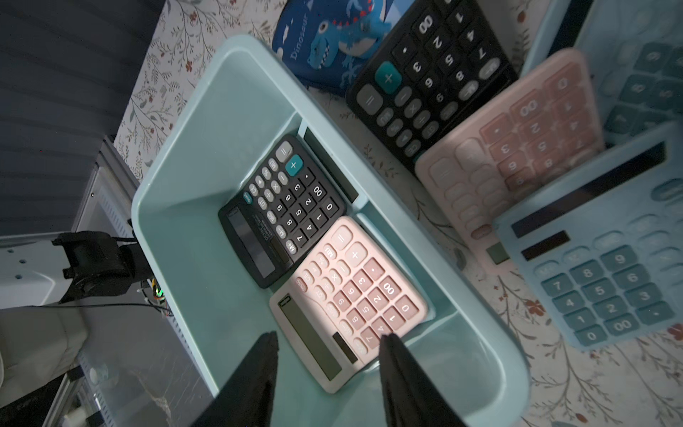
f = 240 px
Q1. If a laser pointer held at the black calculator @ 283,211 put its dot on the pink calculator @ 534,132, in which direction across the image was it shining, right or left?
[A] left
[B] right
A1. [B]

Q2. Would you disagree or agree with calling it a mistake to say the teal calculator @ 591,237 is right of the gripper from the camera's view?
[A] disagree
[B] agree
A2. [A]

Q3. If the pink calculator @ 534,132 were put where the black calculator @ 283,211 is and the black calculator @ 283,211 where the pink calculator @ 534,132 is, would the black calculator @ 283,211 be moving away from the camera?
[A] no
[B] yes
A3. [A]

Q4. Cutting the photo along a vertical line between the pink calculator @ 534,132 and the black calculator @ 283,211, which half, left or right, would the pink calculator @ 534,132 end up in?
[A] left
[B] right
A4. [B]

